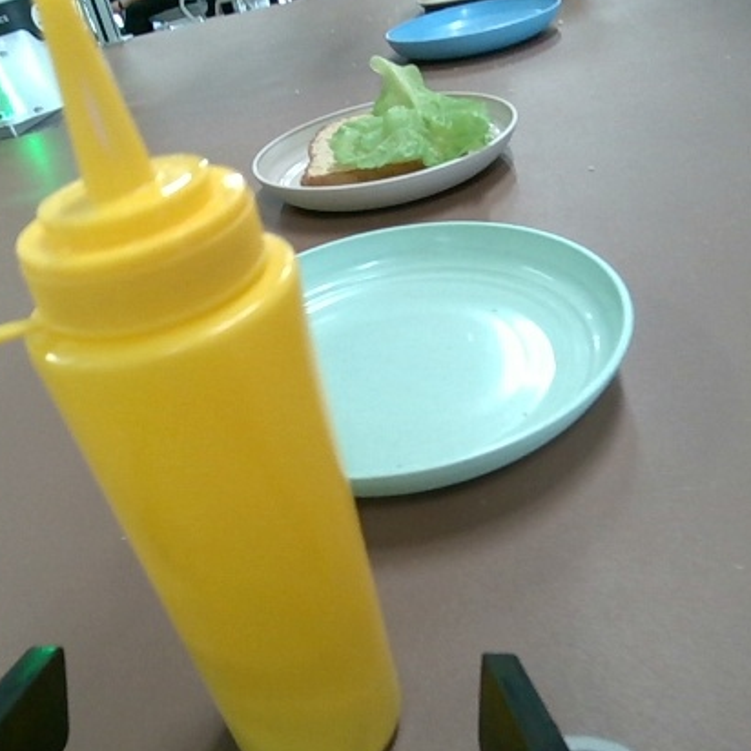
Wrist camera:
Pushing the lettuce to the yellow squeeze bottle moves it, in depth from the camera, closer
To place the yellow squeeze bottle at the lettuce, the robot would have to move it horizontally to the right in the image.
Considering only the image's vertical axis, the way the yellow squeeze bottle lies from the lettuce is down.
